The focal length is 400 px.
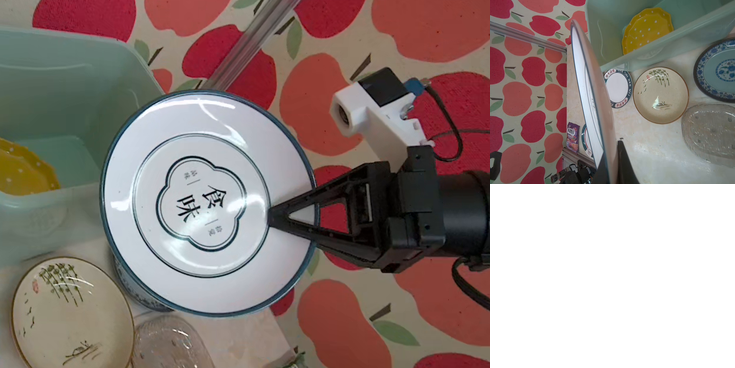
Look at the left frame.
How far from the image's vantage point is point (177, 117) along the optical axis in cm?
33.9

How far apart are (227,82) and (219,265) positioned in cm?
66.6

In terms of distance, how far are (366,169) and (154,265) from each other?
0.17m

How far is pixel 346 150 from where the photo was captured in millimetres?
812

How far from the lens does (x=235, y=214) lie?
343 mm

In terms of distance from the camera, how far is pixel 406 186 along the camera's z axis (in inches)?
12.09

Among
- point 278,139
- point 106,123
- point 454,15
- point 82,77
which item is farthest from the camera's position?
point 454,15

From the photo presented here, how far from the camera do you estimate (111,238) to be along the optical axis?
29.1cm

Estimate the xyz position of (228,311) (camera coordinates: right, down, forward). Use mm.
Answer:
(-14, 93, 316)

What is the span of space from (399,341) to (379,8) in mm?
520

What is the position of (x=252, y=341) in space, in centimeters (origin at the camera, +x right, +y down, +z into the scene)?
(0.9, 26.3, 72.9)

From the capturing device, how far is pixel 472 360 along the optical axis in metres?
0.72

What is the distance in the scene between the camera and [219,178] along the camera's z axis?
1.130 feet

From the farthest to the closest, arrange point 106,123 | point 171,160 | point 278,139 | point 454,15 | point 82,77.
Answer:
point 454,15 → point 106,123 → point 82,77 → point 278,139 → point 171,160

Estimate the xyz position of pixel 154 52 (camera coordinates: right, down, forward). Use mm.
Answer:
(-177, -239, 769)

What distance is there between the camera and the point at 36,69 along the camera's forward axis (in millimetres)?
523

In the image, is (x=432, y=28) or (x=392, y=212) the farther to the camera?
(x=432, y=28)

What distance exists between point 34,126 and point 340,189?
0.49 m

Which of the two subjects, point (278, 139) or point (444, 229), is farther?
point (278, 139)

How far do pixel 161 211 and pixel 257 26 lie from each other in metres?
0.65

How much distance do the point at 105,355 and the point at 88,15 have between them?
493 mm

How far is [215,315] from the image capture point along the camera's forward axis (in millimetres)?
311

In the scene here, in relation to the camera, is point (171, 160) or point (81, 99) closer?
point (171, 160)
